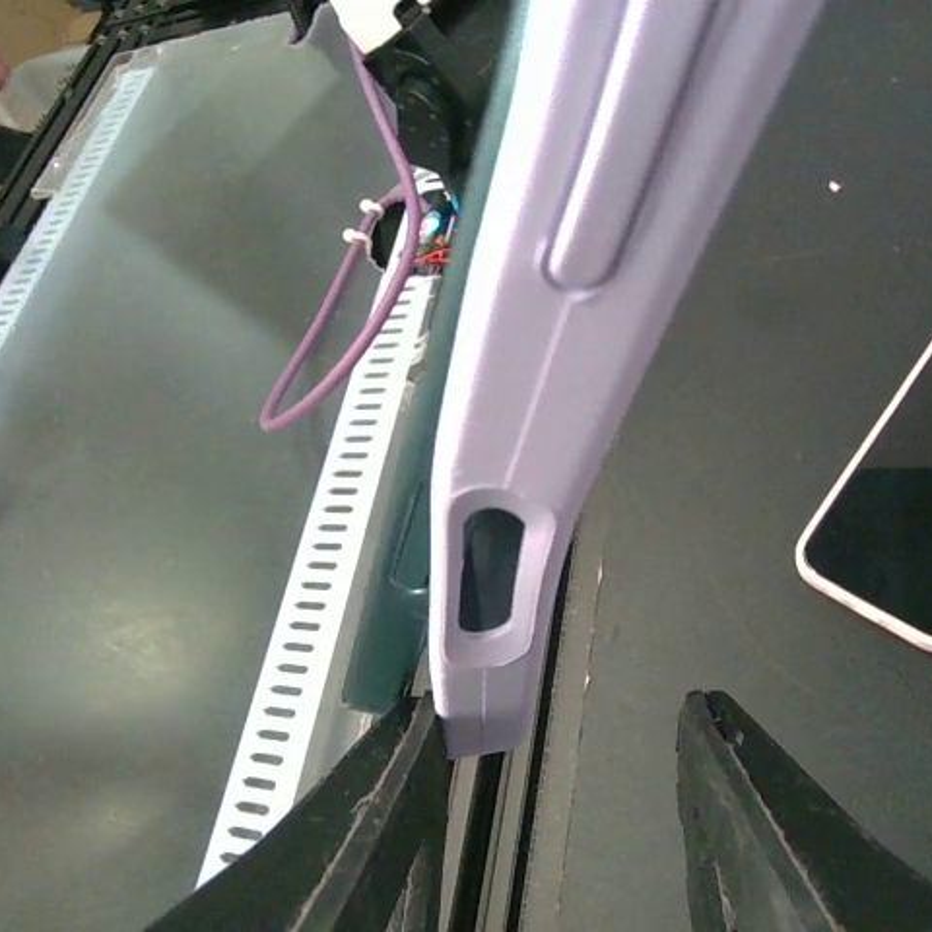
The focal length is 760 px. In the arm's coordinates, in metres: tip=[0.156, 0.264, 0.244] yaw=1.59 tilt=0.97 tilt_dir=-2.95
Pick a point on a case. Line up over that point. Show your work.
Case: pixel (581, 292)
Going straight down, the gripper lands at: (565, 732)
Gap right in the picture: about 0.015 m
Gap up in the picture: about 0.018 m
Picture right, in the arm's axes = (cos(yaw), sin(yaw)) = (cos(1.59), sin(1.59)) = (-0.019, 1.000)
Picture up, in the arm's axes = (-sin(yaw), cos(yaw)) = (-1.000, -0.019)
Move = gap right * picture right + gap up * picture up = 0.015 * (-0.019, 1.000) + 0.018 * (-1.000, -0.019) = (-0.018, 0.015) m
Target = tip + move = (0.156, 0.264) + (-0.018, 0.015) = (0.138, 0.279) m
Distance to move = sqrt((-0.018)^2 + 0.015^2) = 0.023 m
Lined up before the move (within 0.02 m)? 0.023 >= 0.02, so no
